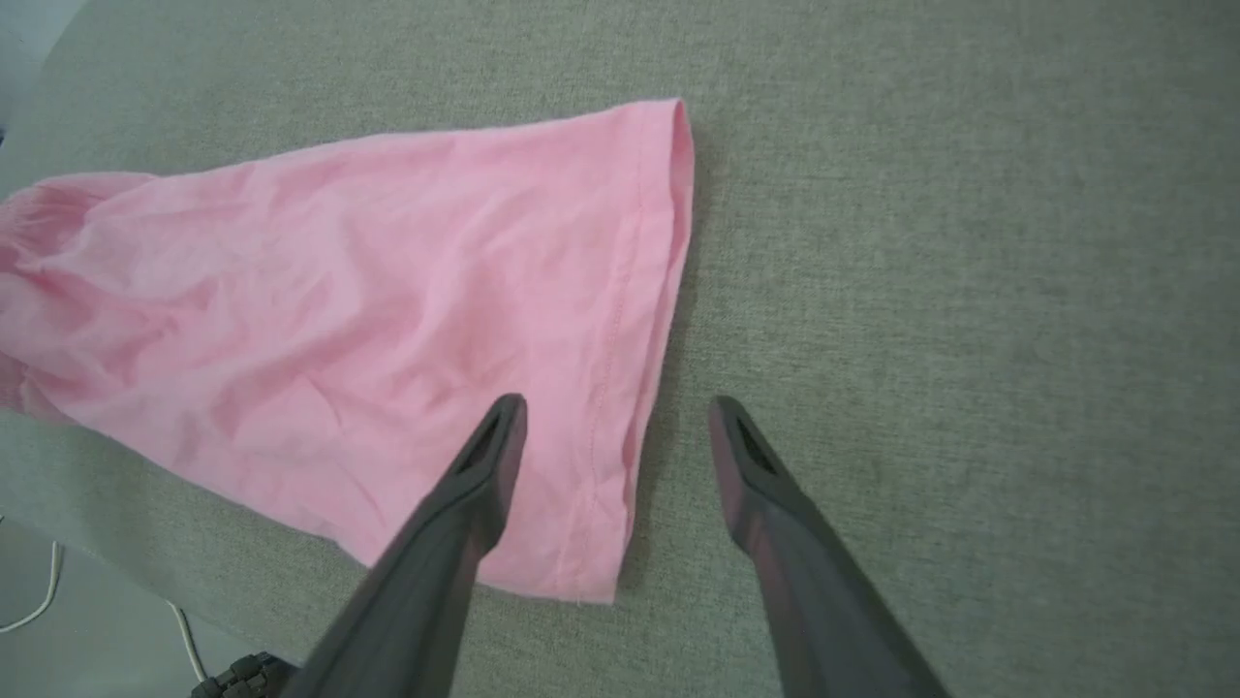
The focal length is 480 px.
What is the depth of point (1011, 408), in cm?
13.5
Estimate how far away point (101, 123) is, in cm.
29.6
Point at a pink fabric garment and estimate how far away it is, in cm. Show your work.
Pixel: (277, 313)
Edges: (346, 142), (346, 550)
Size in the image = 550 - 142 = 408 px
Real size ≈ 15.8 cm
Depth = focal length × real size / size in the image = 480 × 15.8 / 408 = 18.6 cm
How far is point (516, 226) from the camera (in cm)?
16.6
